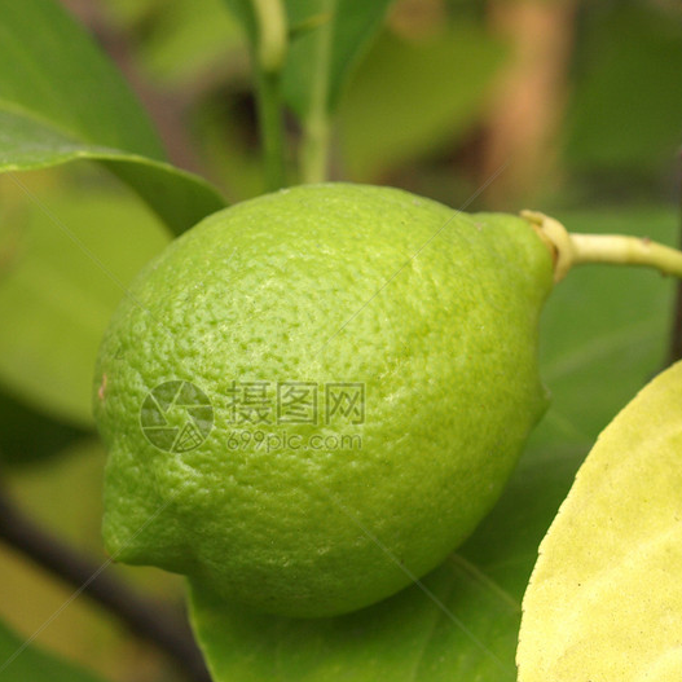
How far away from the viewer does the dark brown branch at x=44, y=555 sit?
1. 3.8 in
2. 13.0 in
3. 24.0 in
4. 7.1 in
2. 13.0 in
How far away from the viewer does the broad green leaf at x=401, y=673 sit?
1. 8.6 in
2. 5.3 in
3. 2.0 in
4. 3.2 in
1. 8.6 in
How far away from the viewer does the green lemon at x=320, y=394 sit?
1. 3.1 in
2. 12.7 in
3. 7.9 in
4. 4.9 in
3. 7.9 in
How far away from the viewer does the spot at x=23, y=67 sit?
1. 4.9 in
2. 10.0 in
2. 10.0 in
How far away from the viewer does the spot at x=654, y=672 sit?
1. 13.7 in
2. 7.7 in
2. 7.7 in
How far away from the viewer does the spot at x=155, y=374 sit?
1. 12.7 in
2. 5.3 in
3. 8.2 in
3. 8.2 in
